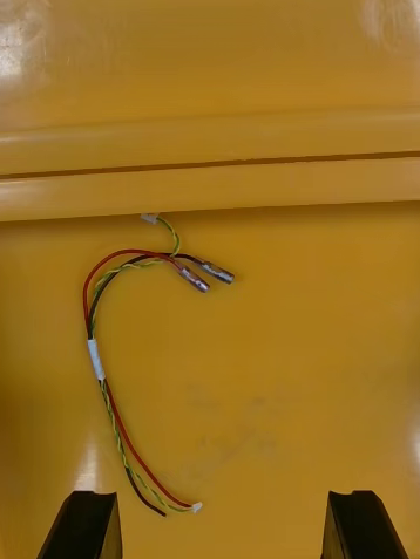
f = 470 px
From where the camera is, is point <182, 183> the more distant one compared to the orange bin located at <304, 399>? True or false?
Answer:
false
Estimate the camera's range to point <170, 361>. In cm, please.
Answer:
around 25.3cm
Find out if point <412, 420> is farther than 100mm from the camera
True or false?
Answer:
true
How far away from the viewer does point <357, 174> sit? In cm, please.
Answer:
around 16.2cm
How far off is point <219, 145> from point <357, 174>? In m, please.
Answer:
around 0.049m
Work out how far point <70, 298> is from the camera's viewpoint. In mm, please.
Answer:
around 245mm
